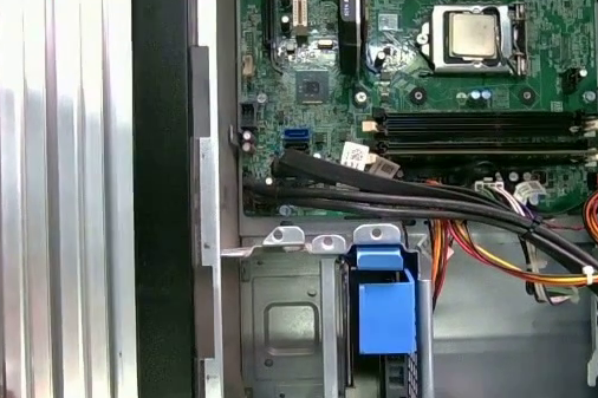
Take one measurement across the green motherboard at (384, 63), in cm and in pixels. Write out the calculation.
Actual span ≈ 24.3 cm
Opposite edges: (241, 63), (597, 63)
Span in the image = 597 − 241 = 356 px
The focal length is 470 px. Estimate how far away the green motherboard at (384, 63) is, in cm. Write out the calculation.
Distance = focal length × actual span ÷ span in the image = 470 × 24.3 ÷ 356 = 32.1 cm
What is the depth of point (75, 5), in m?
0.325
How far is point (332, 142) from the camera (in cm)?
31.2
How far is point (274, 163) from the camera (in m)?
0.283
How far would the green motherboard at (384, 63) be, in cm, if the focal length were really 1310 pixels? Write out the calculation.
Distance = focal length × actual span ÷ span in the image = 1310 × 24.3 ÷ 356 = 89.4 cm
